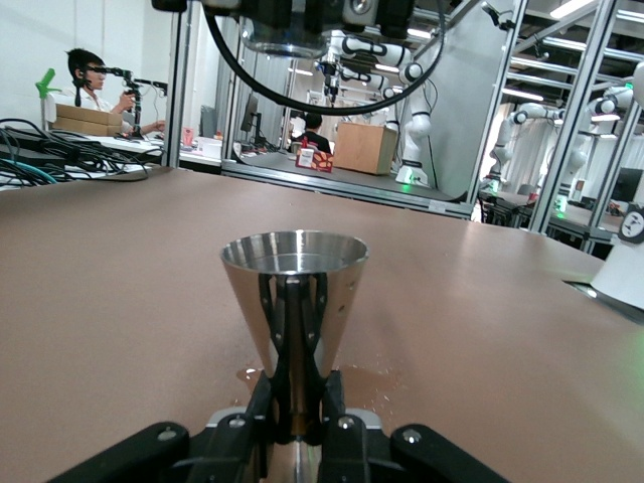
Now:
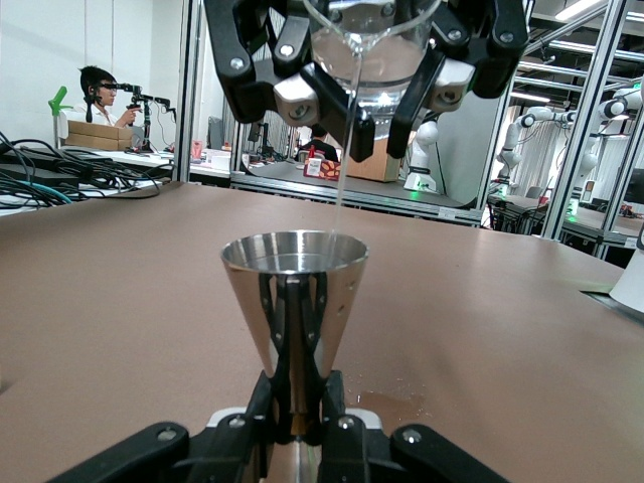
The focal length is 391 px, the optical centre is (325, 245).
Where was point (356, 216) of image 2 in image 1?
[348, 206]
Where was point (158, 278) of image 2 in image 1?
[142, 256]
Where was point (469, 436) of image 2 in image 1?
[444, 408]
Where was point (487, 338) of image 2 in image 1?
[468, 321]
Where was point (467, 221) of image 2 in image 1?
[457, 215]
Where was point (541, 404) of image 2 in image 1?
[517, 381]
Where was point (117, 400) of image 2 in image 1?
[95, 367]
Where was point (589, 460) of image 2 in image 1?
[558, 432]
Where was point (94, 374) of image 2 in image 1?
[72, 343]
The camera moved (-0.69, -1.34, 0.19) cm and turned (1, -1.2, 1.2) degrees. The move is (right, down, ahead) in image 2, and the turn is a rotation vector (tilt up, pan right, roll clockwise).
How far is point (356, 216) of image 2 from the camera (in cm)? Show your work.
In image 1: (348, 206)
Lens distortion: small
Without the rotation = (348, 206) rotated by (-1, 1.2, -1.2) degrees = (355, 212)
Disparity in y = 212 - 216 = -4 px, too small to triangulate
Estimated depth ≈ 109.3 cm
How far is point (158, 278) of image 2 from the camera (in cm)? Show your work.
In image 1: (142, 256)
Lens distortion: small
Without the rotation = (142, 256) rotated by (-1, 1.2, -1.2) degrees = (152, 266)
Disparity in y = 266 - 278 = -12 px
Pixels from centre = 266 - 245 = 21 px
Depth = (focal length · move down - pixels from centre · move ahead) / disparity = (391 · (-1.34) - 21 · 0.19) / (-12) = (-523.94 - 3.99) / (-12) = -527.93 / (-12) = 44.0 cm
